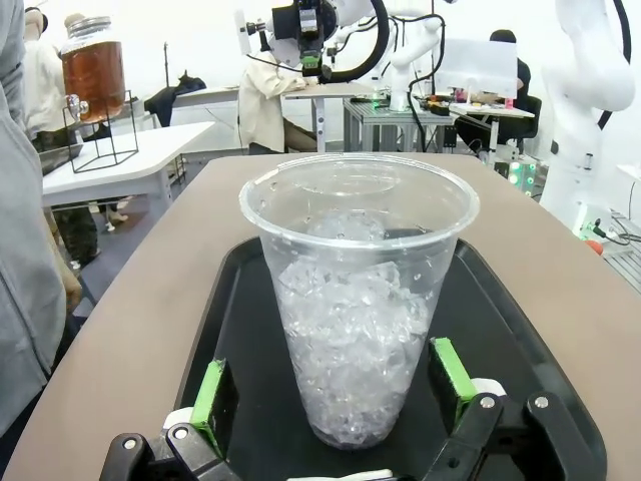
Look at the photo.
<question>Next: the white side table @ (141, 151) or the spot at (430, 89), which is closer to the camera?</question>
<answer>The white side table @ (141, 151).</answer>
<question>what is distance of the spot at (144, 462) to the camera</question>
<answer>3 in.</answer>
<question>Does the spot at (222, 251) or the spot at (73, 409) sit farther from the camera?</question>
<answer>The spot at (222, 251).</answer>
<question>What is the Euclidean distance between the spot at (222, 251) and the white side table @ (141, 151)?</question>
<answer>23 in.</answer>
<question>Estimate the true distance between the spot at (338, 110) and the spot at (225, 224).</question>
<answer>132 in.</answer>
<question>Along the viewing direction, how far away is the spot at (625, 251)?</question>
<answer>23 in.</answer>
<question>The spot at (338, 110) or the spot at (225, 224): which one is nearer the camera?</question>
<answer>The spot at (225, 224).</answer>
